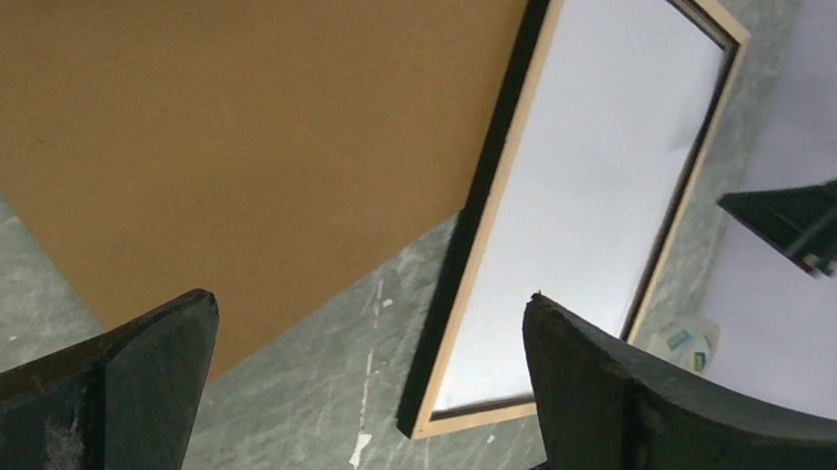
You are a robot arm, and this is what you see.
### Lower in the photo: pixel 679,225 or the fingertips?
the fingertips

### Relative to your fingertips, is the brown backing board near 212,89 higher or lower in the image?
higher

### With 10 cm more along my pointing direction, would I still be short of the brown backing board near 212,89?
yes

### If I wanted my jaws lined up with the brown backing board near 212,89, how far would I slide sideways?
left by 8.9 cm

